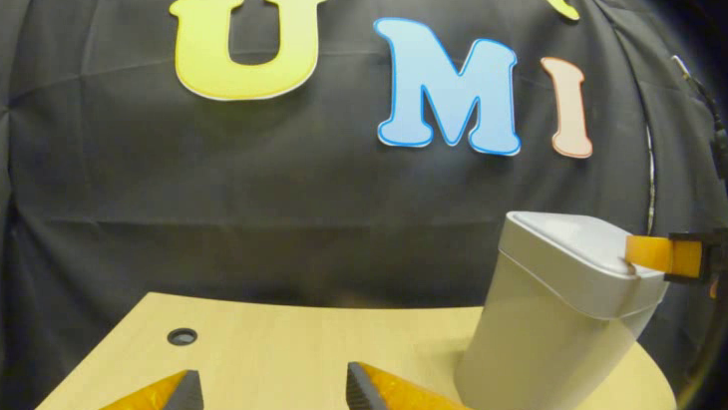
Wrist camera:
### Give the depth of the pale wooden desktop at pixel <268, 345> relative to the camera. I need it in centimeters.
49.8 centimeters

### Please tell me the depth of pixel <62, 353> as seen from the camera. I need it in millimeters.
583 millimeters

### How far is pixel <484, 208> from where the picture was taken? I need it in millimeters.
713 millimeters

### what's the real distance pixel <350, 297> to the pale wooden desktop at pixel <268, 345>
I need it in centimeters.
24.2 centimeters

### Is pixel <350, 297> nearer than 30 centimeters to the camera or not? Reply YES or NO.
NO

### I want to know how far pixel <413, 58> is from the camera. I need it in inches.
24.9 inches

